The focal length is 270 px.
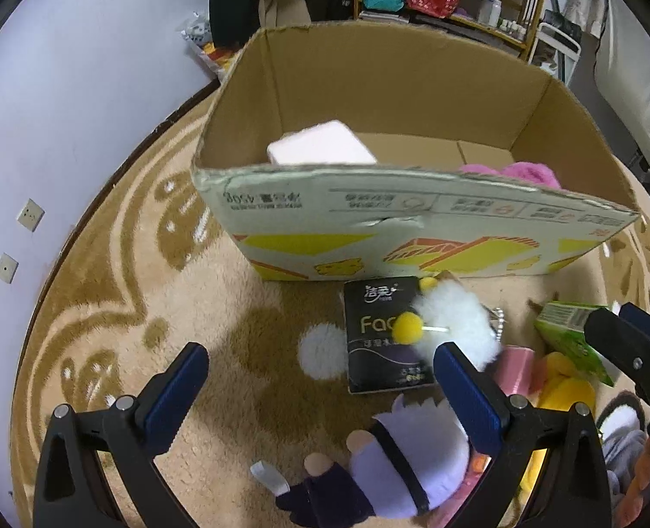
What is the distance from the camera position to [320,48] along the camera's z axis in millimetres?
141

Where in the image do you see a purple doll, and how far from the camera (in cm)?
[403,457], 9.2 cm

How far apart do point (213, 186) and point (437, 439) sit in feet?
0.458

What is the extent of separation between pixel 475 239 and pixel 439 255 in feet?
0.077

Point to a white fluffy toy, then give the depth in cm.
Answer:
(455, 326), 11.7 cm

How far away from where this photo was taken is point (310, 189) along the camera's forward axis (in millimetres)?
79

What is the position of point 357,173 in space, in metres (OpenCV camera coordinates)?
(0.009, -0.025, 0.071)

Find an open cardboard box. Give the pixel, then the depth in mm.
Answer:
(411, 227), 102 mm

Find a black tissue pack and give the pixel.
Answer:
[378,331]

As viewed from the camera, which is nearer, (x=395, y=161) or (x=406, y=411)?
(x=406, y=411)

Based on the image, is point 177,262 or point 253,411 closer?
point 253,411

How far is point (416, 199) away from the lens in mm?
83

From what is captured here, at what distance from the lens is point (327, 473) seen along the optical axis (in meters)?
0.097

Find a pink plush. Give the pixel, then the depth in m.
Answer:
(524, 173), 0.136 m

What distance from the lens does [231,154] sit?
10.7 cm

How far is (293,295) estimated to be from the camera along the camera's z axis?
169 mm

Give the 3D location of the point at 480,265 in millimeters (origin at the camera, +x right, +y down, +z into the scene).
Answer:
(96, 1, 145)

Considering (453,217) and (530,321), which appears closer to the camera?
(453,217)

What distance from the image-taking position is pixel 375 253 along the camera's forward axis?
5.06 inches

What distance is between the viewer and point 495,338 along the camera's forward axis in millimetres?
117

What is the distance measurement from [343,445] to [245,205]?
0.138 meters

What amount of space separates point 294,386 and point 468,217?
0.419 ft

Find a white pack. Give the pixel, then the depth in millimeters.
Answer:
[320,142], 145 millimeters
